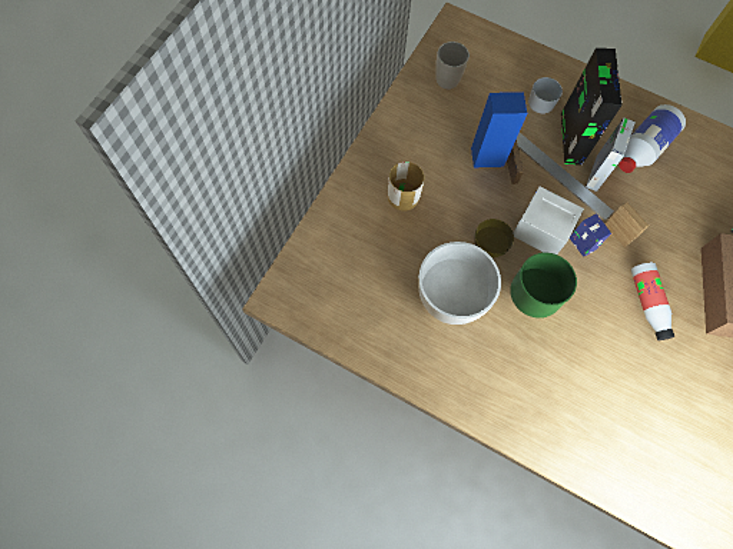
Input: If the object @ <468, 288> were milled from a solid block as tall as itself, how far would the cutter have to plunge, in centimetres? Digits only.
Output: 6
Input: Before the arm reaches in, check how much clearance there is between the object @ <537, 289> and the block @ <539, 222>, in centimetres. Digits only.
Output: 3
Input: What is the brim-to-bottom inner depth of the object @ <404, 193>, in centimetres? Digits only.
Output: 7
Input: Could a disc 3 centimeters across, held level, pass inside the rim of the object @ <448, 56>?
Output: yes
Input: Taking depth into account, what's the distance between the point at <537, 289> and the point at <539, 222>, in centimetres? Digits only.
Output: 13
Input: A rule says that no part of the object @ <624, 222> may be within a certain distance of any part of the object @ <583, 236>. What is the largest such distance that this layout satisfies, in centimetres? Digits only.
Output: 5
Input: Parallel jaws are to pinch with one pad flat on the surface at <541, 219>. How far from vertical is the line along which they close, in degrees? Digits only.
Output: 0
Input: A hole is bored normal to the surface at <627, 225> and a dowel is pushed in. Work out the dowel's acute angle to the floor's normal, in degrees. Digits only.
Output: 89
